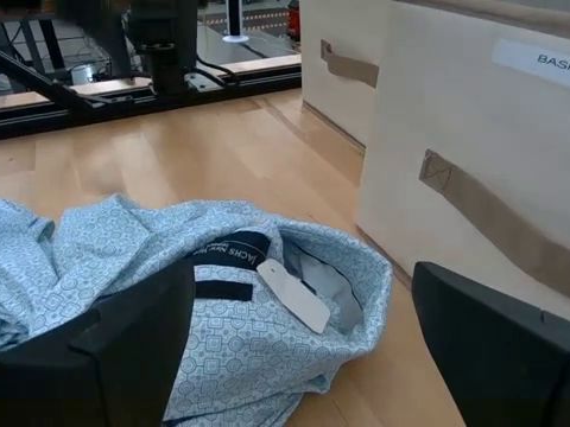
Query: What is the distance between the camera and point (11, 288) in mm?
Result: 234 millimetres.
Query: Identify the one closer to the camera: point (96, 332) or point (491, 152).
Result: Point (96, 332).
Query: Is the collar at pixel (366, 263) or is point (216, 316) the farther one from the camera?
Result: The collar at pixel (366, 263).
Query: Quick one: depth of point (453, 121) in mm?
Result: 246 millimetres.
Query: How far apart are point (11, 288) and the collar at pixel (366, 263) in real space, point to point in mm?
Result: 223 millimetres.
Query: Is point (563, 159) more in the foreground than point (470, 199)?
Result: Yep.
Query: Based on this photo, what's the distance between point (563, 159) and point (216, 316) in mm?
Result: 184 millimetres.
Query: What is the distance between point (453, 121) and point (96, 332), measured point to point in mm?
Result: 241 millimetres.
